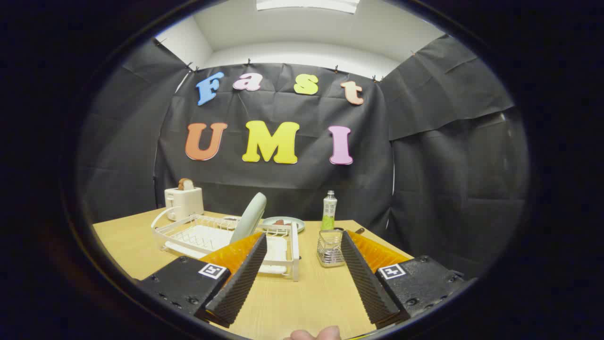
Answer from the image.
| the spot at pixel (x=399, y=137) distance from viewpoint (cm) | 91 |
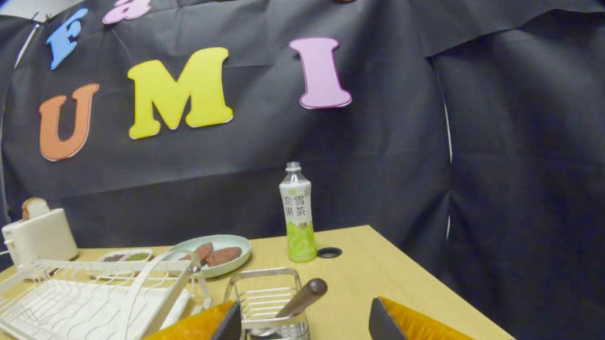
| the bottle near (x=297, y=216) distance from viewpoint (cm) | 48 |
